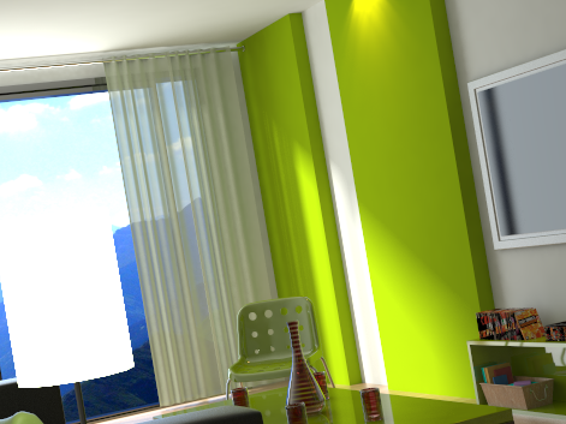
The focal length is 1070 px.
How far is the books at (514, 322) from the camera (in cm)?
563.1
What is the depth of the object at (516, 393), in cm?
565.0
